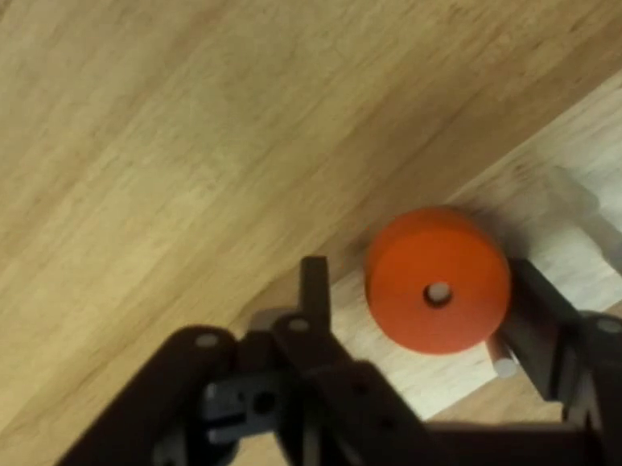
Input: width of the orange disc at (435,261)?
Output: approx. 3.6 cm
